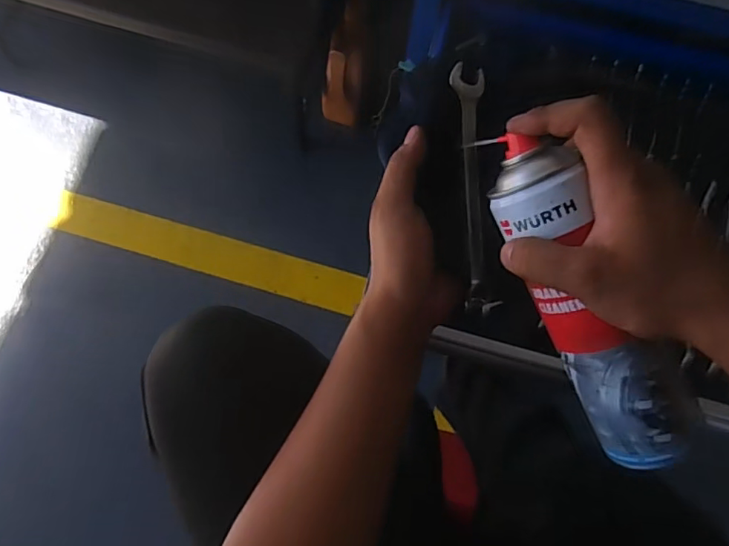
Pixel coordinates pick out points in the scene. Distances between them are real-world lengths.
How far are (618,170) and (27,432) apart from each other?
151.6cm

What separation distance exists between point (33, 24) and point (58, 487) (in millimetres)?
1172

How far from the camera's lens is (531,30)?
1.974ft

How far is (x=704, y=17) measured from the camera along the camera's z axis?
0.580 meters

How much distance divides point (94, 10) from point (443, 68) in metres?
1.353

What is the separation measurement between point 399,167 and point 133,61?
1.311 meters

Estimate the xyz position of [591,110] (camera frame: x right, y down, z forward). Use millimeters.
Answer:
(121, -87, 285)

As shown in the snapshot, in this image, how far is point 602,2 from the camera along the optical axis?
1.925ft

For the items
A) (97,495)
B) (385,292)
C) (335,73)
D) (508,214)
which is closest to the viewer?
(508,214)

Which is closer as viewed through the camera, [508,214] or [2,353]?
[508,214]

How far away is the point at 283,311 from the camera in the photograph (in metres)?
1.404

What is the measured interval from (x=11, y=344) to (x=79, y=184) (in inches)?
17.36

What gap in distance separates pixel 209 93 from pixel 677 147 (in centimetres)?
122.6

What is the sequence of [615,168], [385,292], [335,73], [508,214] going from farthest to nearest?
[335,73] → [385,292] → [508,214] → [615,168]

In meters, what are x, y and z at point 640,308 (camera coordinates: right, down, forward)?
(0.141, 0.018, 0.272)

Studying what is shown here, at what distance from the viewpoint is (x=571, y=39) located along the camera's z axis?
605mm

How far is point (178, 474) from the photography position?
41.6 cm

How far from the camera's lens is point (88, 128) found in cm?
143.9

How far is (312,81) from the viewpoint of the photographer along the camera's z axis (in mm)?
1347

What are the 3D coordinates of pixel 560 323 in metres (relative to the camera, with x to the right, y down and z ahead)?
(0.124, 0.032, 0.335)

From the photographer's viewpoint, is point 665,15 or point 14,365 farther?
point 14,365

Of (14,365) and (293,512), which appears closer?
(293,512)

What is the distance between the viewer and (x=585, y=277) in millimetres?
278
